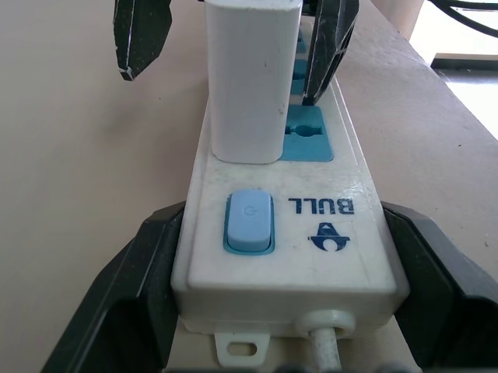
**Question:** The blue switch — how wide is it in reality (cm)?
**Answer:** 1.3 centimeters

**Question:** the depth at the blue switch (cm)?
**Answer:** 7.8 centimeters

